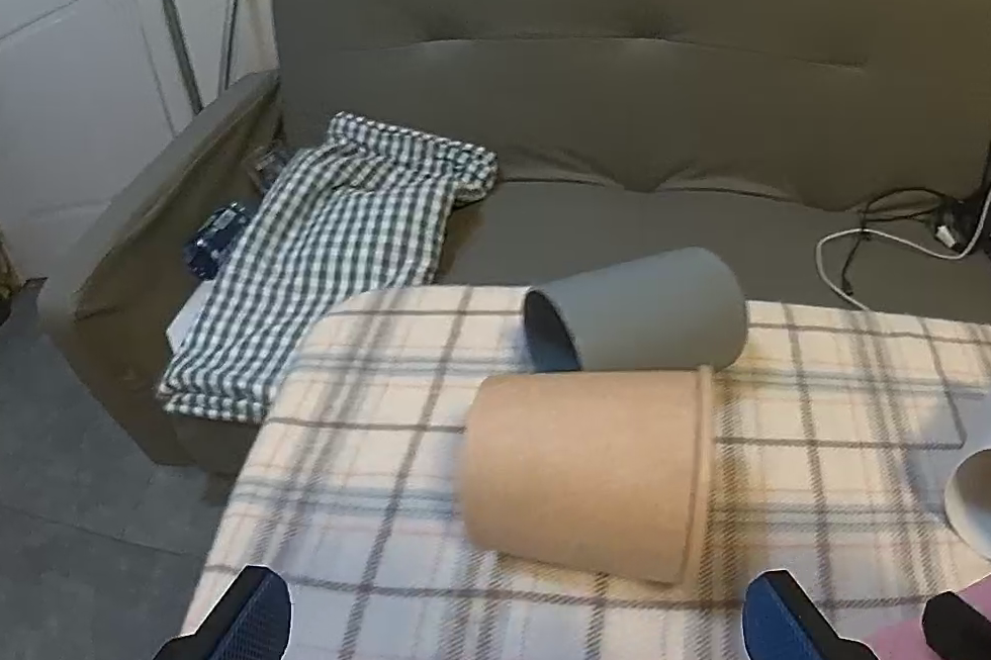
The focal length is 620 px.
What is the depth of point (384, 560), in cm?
26.7
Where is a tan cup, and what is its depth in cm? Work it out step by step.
Pixel: (586, 469)
Edges: (460, 476), (711, 476)
Size in the image = 711 − 460 = 251 px
Physical size ≈ 8.8 cm
Depth = focal length × physical size / size in the image = 620 × 8.8 / 251 = 21.7 cm
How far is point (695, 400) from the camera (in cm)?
21.1
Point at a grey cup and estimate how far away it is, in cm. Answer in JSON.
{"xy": [669, 309], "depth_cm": 28.6}
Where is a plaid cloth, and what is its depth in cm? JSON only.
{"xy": [355, 217], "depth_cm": 74.2}
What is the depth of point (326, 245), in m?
0.72
